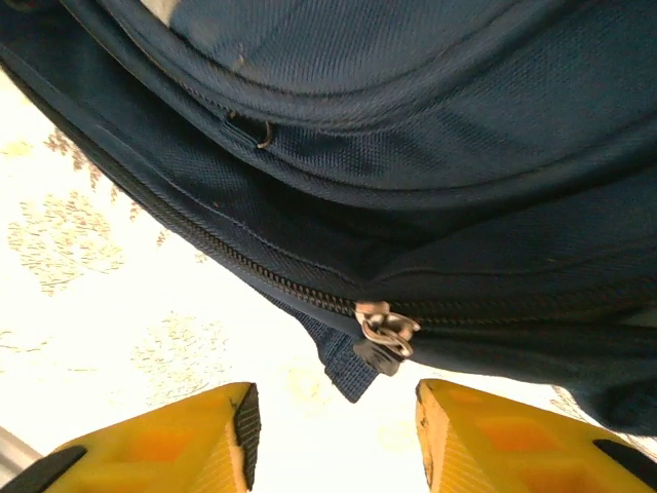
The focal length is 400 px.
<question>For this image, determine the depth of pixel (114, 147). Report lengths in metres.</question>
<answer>I'd estimate 0.111 m.</answer>
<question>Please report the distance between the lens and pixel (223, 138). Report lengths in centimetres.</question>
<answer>Approximately 9.9 cm.</answer>
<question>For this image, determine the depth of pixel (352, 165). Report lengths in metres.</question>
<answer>That's 0.091 m.</answer>
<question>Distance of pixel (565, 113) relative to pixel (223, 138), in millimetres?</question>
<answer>It's about 74 mm.</answer>
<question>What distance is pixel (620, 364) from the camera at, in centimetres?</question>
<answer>About 8.2 cm from the camera.</answer>
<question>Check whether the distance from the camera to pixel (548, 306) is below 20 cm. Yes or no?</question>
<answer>yes</answer>
